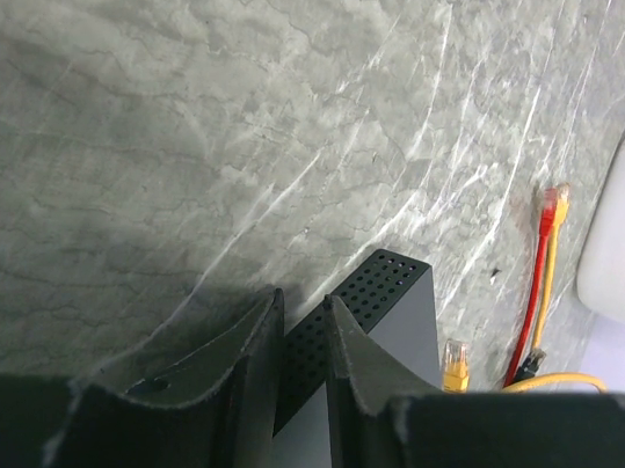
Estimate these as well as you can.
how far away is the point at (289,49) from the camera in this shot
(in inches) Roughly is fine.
About 5 in.
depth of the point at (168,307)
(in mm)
About 122 mm.
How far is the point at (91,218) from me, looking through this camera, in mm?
About 102 mm.
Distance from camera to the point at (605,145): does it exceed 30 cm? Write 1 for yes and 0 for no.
1
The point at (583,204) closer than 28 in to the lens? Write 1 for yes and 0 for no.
1
